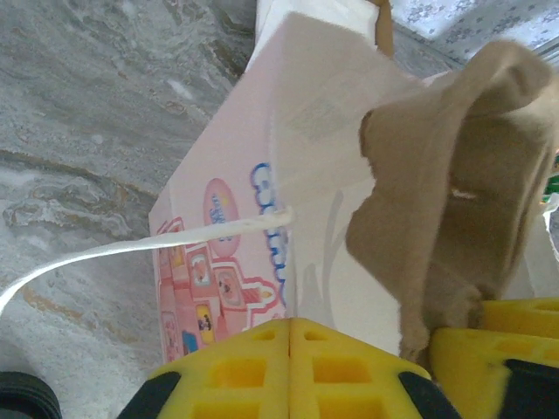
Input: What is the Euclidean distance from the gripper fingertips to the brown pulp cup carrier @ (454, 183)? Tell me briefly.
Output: Roughly 0.118 m.
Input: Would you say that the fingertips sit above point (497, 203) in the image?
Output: No.
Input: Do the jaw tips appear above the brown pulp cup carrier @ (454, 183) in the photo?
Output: No.
